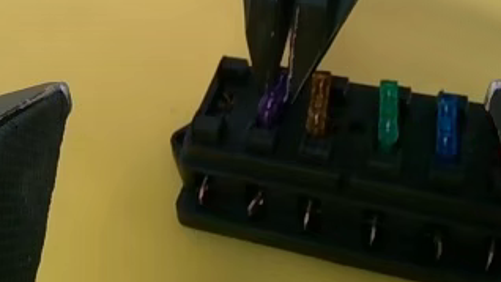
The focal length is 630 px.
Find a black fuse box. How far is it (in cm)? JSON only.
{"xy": [407, 211], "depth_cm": 16.0}
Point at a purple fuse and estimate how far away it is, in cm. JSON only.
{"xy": [271, 104], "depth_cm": 17.5}
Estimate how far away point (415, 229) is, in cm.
16.5
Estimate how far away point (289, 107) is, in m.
0.18
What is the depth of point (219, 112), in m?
0.18
